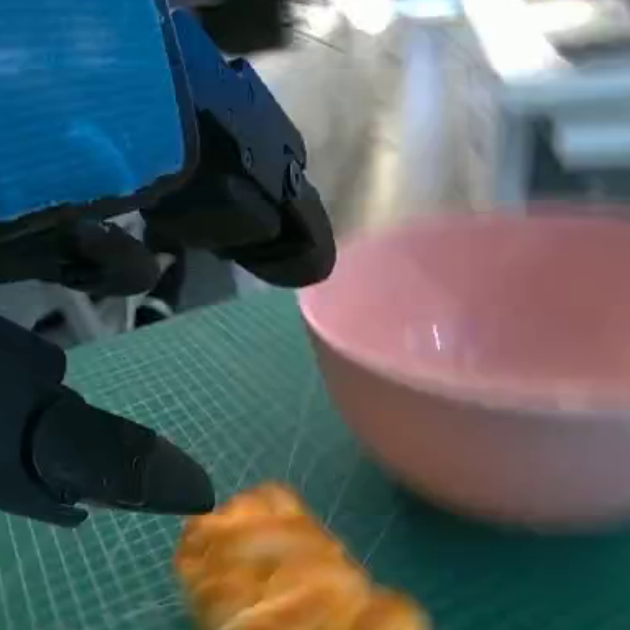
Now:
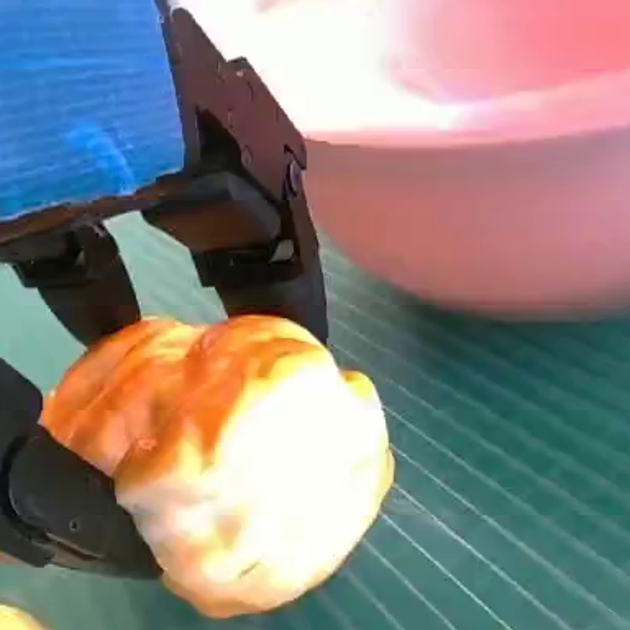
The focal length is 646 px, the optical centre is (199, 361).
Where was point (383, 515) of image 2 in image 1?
out of view
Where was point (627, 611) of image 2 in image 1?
out of view
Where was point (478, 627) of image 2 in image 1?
out of view
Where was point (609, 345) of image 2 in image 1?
[531, 537]
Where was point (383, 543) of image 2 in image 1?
out of view
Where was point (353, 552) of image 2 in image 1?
out of view
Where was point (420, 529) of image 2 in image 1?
out of view
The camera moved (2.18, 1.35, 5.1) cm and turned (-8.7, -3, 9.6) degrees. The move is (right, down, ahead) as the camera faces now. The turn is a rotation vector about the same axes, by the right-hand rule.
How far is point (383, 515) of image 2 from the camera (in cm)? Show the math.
Same point in image 1: out of view, so can't triangulate
Estimated depth ≈ 19.2 cm
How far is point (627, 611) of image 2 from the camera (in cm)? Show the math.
Same point in image 1: out of view, so can't triangulate
Estimated depth ≈ 15.1 cm
